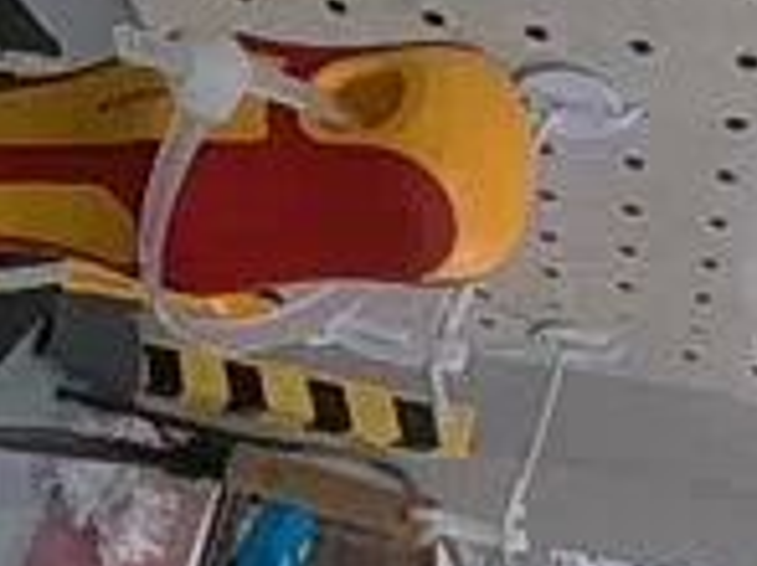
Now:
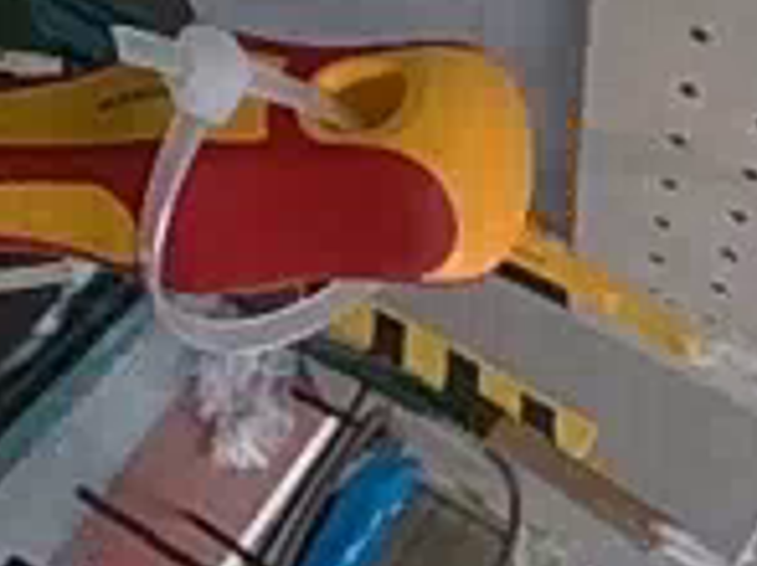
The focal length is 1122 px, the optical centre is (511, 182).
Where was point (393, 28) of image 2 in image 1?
out of view
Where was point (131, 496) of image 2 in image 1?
out of view
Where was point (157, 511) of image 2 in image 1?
out of view
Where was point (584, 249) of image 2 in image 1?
hidden
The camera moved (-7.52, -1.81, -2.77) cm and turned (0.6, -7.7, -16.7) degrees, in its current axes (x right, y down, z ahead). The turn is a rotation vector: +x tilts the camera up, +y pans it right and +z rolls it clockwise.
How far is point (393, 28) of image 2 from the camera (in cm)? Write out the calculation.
In image 1: out of view, so can't triangulate
Depth by eye: about 51.3 cm
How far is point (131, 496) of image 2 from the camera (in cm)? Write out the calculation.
In image 1: out of view, so can't triangulate
Depth by eye: about 233.9 cm
